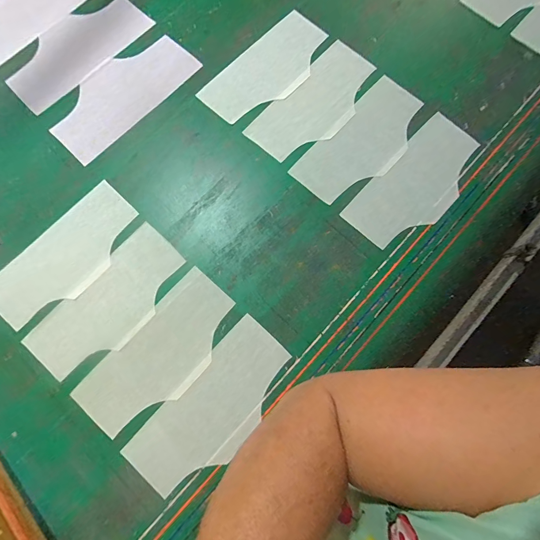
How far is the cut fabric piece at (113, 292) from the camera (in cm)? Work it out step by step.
Edge pixels: (45, 368), (172, 245)
Real size ≈ 29.8 cm
Apparent size = sqrt((172 - 45)^2 + (368 - 245)^2) = 177 px
Focal length ≈ 350 px
Distance from the camera = focal length * real size / apparent size = 350 * 29.8 / 177 = 58.9 cm
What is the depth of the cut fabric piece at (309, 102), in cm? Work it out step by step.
Edge pixels: (266, 152), (364, 59)
Real size ≈ 25.7 cm
Apparent size = sqrt((364 - 266)^2 + (152 - 59)^2) = 135 px
Distance from the camera = focal length * real size / apparent size = 350 * 25.7 / 135 = 66.6 cm
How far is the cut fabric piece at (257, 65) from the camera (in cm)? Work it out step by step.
Edge pixels: (217, 114), (318, 27)
Real size ≈ 26.4 cm
Apparent size = sqrt((318 - 217)^2 + (114 - 27)^2) = 133 px
Distance from the camera = focal length * real size / apparent size = 350 * 26.4 / 133 = 69.5 cm
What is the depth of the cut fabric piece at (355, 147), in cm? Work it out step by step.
Edge pixels: (313, 194), (413, 95)
Real size ≈ 26.0 cm
Apparent size = sqrt((413 - 313)^2 + (194 - 95)^2) = 141 px
Distance from the camera = focal length * real size / apparent size = 350 * 26.0 / 141 = 64.5 cm
